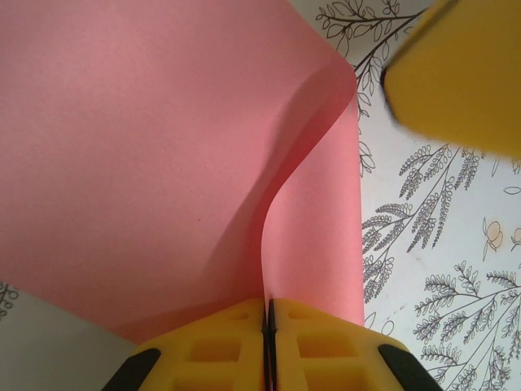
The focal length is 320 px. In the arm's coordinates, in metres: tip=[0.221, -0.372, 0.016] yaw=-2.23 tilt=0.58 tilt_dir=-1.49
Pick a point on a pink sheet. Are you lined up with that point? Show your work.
Pink sheet: at (165, 154)
Spot straight below the gripper: (267, 310)
Error right in the picture ≈ -0.028 m
Error up in the picture ≈ 0.047 m
Picture right, in the arm's axes = (cos(yaw), sin(yaw)) = (cos(-2.23), sin(-2.23)) = (-0.612, -0.790)
Picture up, in the arm's axes = (-sin(yaw), cos(yaw)) = (0.790, -0.612)
Move = error right × picture right + error up × picture up = -0.028 × (-0.612, -0.790) + 0.047 × (0.790, -0.612) = (0.054, -0.007) m
New position = tip + move = (0.221, -0.372) + (0.054, -0.007) = (0.275, -0.379) m
Distance to move = √(0.054² + (-0.007)²) = 0.054 m
Lined up (within 0.02 m)? 0.054 ≥ 0.02, so no
